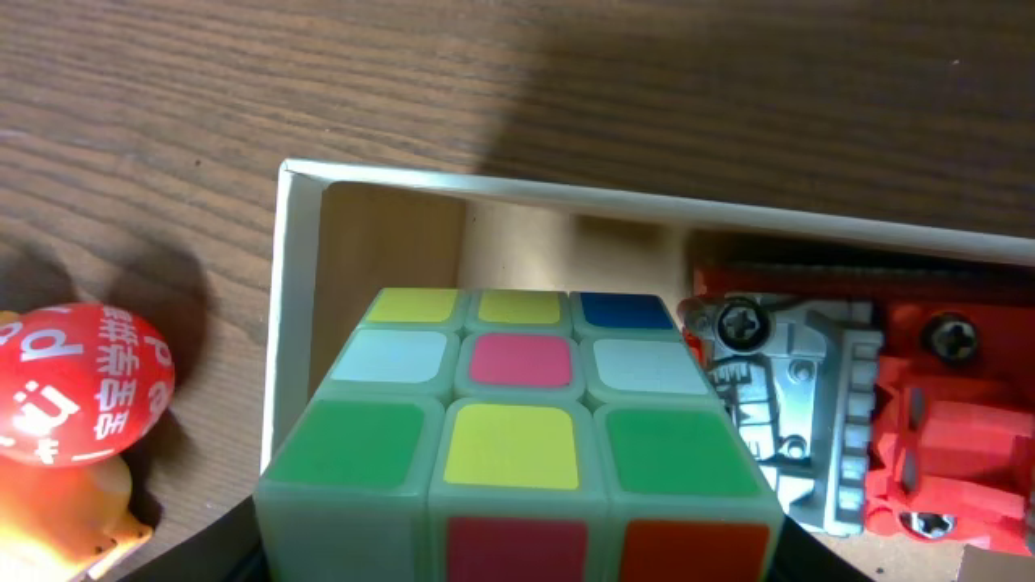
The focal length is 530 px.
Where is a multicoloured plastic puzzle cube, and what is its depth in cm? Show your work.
Position in the image: (511, 451)
Edges: (290, 435), (738, 435)
Size in the image = 738 − 290 = 448 px
True size ≈ 5.6 cm
Distance = focal length × true size ÷ size in the image = 530 × 5.6 ÷ 448 = 6.6 cm
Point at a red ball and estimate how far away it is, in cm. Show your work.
Position in the image: (88, 374)
Edges: (87, 304), (87, 463)
Size in the image = 463 − 304 = 159 px
True size ≈ 5.9 cm
Distance = focal length × true size ÷ size in the image = 530 × 5.9 ÷ 159 = 19.7 cm
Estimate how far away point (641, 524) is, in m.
0.06
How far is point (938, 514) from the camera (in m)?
0.11
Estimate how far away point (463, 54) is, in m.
0.19
